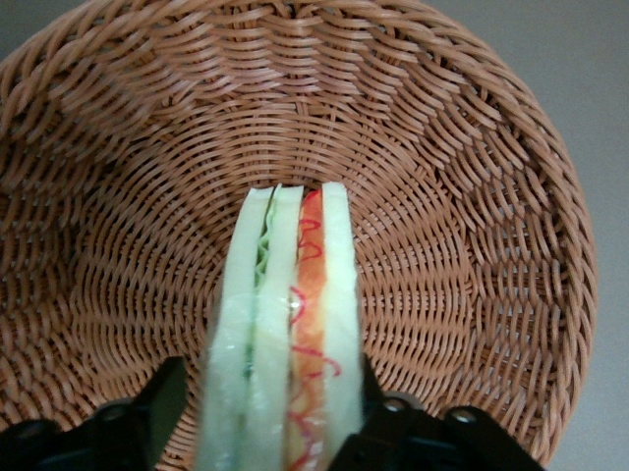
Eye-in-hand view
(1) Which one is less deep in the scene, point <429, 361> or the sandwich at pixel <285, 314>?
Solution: The sandwich at pixel <285, 314>
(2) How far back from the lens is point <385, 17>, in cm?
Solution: 15.6 cm
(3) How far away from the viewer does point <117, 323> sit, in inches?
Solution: 7.7 in
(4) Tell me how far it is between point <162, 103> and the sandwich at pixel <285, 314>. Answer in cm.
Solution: 11.8 cm
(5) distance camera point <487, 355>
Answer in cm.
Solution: 20.9 cm
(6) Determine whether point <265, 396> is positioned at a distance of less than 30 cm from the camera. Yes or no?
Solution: Yes
